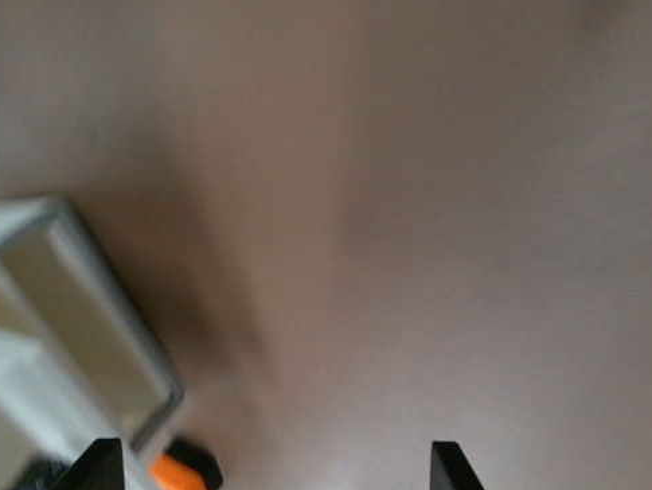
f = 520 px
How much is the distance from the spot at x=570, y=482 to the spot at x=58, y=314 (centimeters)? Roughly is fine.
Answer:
Approx. 52 cm
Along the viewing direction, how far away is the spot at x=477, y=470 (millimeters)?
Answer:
Approx. 409 mm
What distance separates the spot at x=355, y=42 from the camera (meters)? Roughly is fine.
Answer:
Approx. 0.26 m
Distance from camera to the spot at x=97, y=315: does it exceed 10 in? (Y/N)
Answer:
Y
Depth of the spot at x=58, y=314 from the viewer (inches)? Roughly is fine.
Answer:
Approx. 22 in
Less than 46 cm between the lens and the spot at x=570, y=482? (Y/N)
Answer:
Y
